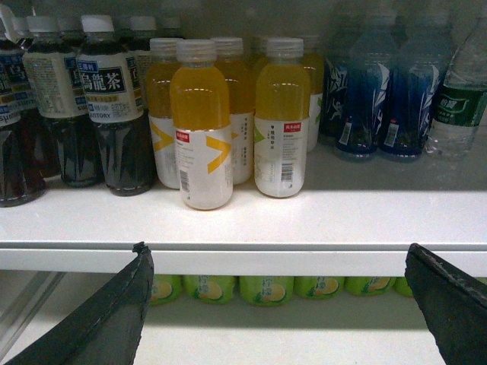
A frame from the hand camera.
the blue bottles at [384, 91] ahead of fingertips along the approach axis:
39 cm
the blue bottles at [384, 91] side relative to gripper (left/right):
right
